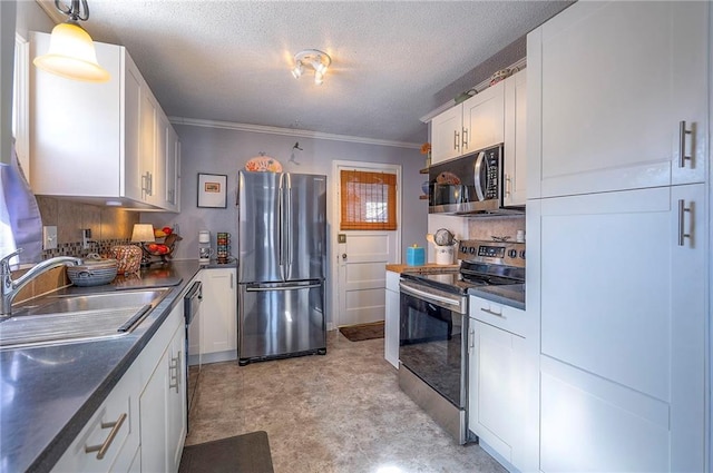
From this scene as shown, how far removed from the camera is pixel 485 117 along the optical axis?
218 cm

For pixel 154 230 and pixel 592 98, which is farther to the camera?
pixel 154 230

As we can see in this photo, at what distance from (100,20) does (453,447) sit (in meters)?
3.12

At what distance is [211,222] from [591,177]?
3.42 meters

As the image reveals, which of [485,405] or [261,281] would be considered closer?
[485,405]

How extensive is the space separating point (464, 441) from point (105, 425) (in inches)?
71.3

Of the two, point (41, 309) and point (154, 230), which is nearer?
point (41, 309)

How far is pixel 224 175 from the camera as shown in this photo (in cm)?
363

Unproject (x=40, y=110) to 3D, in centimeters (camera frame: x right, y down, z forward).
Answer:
(-149, -60, 154)

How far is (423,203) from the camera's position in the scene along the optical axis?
15.3 ft

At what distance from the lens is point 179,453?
1684 millimetres

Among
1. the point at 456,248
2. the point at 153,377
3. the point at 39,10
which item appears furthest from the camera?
the point at 456,248

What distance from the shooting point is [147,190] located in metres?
2.16

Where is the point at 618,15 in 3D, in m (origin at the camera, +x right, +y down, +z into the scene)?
(0.92, -0.78, 1.14)

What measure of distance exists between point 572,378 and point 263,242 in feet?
8.25

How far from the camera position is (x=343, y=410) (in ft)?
7.43

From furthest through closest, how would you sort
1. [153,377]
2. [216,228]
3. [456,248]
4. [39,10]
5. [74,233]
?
[216,228], [456,248], [74,233], [39,10], [153,377]

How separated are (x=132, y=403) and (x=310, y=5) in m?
1.89

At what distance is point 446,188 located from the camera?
2404 mm

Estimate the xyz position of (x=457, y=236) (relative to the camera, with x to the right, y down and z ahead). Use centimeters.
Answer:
(88, 0, 286)

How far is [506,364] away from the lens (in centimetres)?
163

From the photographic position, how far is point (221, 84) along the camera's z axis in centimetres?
260

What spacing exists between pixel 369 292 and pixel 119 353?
3535 millimetres
